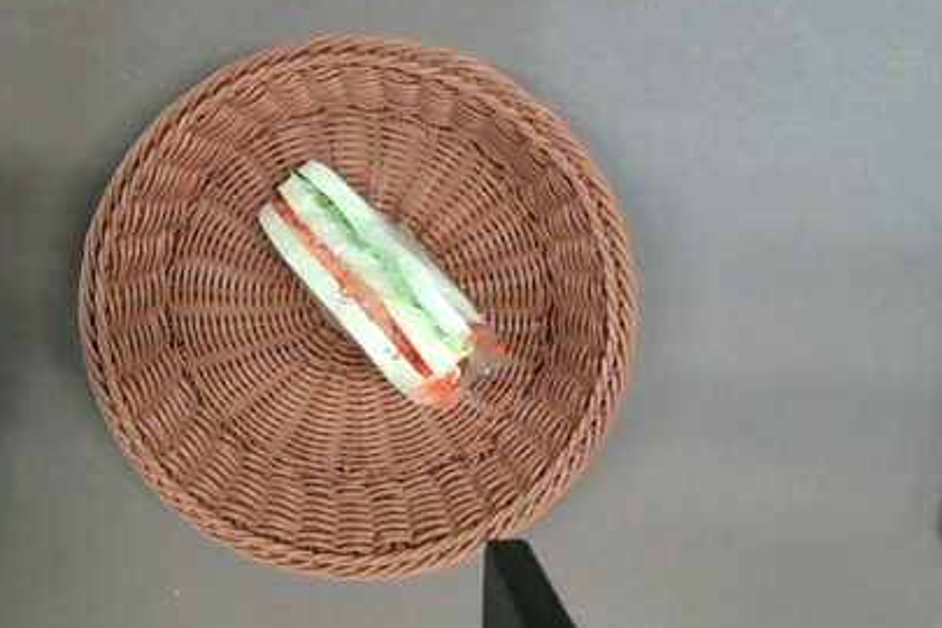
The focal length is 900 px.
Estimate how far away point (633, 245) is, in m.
0.521
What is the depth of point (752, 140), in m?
0.510
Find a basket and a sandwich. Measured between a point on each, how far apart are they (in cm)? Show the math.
Basket: at (198, 350), depth ≈ 52.2 cm
Sandwich: at (382, 284), depth ≈ 42.4 cm
Offset in the image plane ≈ 11.1 cm
Depth offset = 52.2 - 42.4 = 9.8 cm
Distance = sqrt(offset in the image plane^2 + depth offset^2) = sqrt(11.1^2 + 9.8^2) = 14.8 cm
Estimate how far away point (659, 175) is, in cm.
51.5
